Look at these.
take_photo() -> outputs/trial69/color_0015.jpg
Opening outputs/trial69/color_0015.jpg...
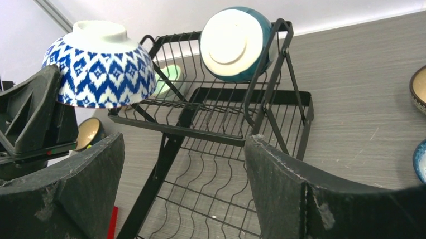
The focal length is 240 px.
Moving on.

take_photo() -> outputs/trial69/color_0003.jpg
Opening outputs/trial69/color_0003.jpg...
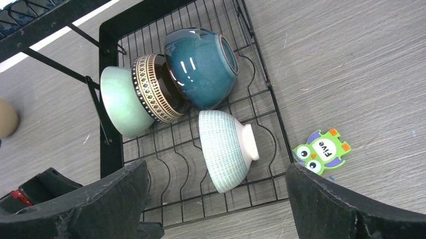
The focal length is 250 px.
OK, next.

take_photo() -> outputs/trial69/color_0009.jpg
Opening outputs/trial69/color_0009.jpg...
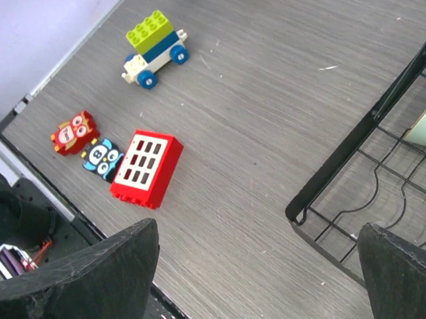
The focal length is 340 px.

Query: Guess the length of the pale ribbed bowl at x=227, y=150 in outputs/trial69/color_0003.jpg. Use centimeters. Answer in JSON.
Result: {"estimate_cm": 9.4}
